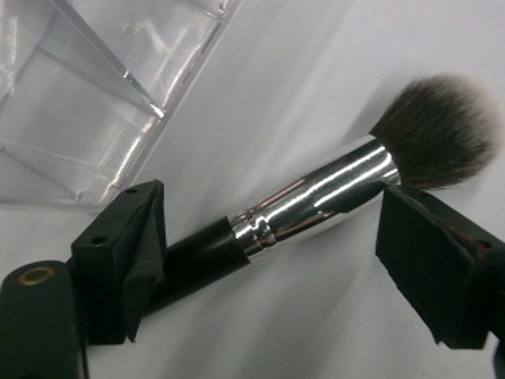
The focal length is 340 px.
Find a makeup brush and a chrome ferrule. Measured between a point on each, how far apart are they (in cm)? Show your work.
Makeup brush: at (431, 142), depth ~ 9.8 cm
Chrome ferrule: at (317, 201), depth ~ 10.2 cm
Gap across the image ~ 3.6 cm
Depth gap = 10.2 - 9.8 = 0.4 cm
Straight-line distance = sqrt(gap across the image**2 + depth gap**2) = sqrt(3.6**2 + 0.4**2) = 3.6 cm
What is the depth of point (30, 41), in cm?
12.9
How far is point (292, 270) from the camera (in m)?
0.115
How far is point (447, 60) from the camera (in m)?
0.119
